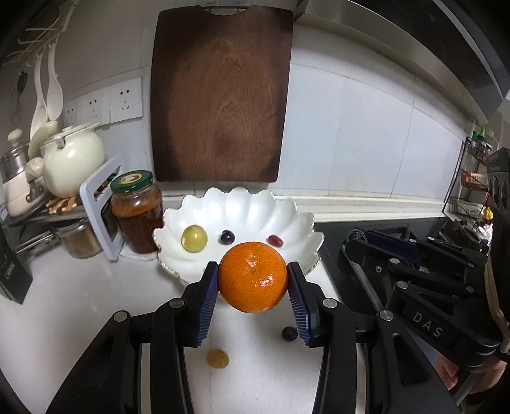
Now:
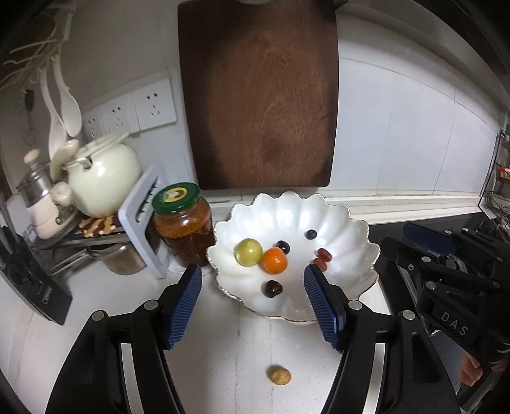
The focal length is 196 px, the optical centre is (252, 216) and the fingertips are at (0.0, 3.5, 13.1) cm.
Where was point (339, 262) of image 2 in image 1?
[285, 252]
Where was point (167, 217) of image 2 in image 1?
[122, 198]
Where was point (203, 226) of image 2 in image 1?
[152, 208]
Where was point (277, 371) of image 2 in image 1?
[214, 353]
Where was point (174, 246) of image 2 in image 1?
[126, 229]
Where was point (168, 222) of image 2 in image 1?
[122, 202]
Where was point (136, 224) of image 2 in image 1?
[95, 202]
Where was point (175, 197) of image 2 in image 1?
[130, 180]
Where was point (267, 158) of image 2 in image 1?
[218, 152]
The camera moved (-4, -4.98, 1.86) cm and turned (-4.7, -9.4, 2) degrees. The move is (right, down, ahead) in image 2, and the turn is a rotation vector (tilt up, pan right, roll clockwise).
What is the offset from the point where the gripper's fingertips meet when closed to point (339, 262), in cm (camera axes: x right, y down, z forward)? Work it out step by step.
In image 1: (285, 252)
Lens distortion: too large to triangulate
Depth by eye ≈ 33.4 cm
Right of the camera ≈ 16.3 cm
Down from the camera ≈ 8.6 cm
Offset = (right, down, depth) - fingertips = (16.3, 8.6, 33.4) - (0.0, 3.5, 13.1) = (16.3, 5.1, 20.3) cm
Would the fingertips close on that exact spot? no
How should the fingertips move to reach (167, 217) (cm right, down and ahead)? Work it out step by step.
In image 1: (122, 198)
Lens distortion: too large to triangulate
Depth by eye ≈ 28.6 cm
Right of the camera ≈ -13.2 cm
Down from the camera ≈ 0.3 cm
Offset = (right, down, depth) - fingertips = (-13.2, 0.3, 28.6) - (0.0, 3.5, 13.1) = (-13.2, -3.2, 15.5) cm
Would the fingertips close on that exact spot? no
